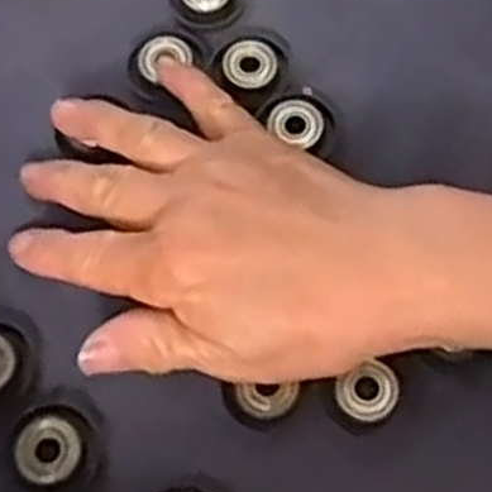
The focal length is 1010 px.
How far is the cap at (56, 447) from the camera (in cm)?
34.2
